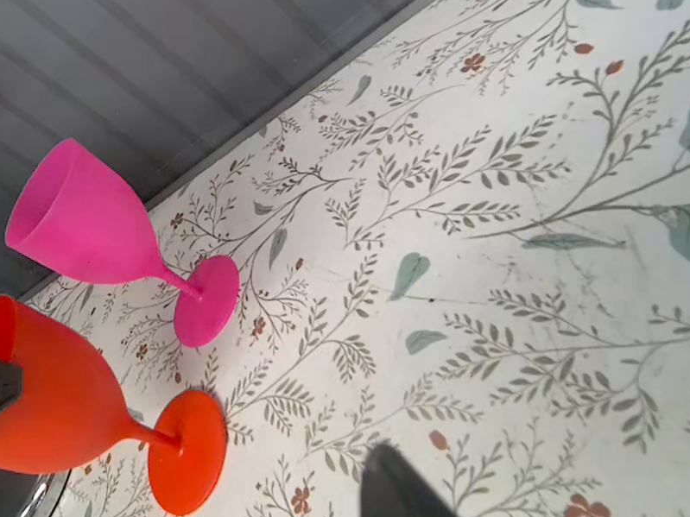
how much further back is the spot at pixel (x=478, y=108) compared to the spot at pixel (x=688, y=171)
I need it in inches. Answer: ~3.3 in
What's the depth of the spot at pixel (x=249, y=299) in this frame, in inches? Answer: ~17.8 in
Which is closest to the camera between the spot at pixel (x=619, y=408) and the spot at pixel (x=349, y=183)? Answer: the spot at pixel (x=619, y=408)
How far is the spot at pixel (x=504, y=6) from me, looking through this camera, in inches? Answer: ~16.5 in
